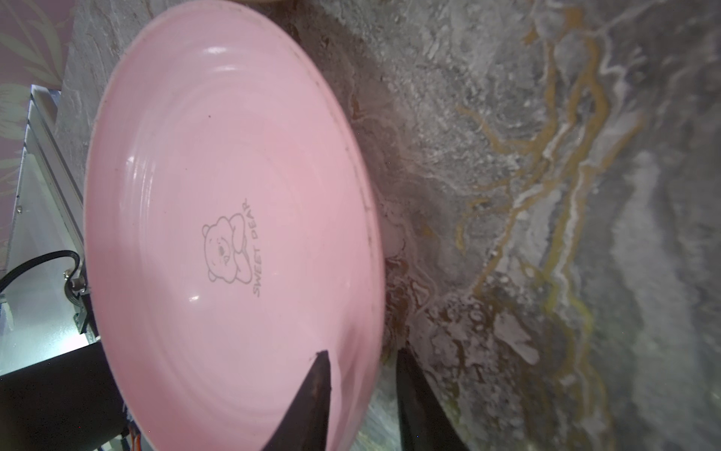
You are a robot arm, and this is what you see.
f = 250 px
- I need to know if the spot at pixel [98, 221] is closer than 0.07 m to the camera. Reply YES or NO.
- NO.
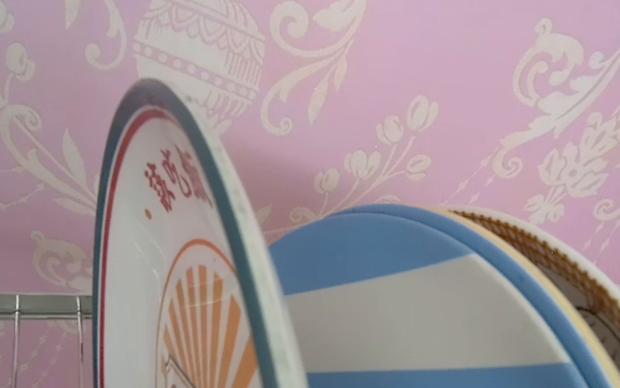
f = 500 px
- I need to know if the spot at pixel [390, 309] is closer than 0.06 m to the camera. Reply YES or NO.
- NO.
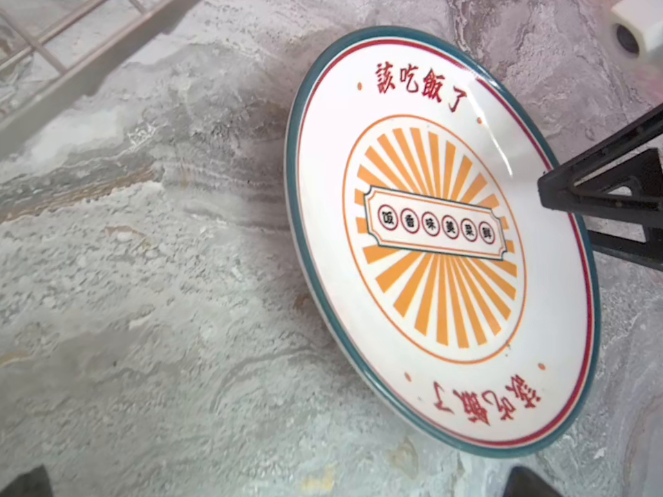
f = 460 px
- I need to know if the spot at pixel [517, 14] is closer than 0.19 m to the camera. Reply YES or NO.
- NO.
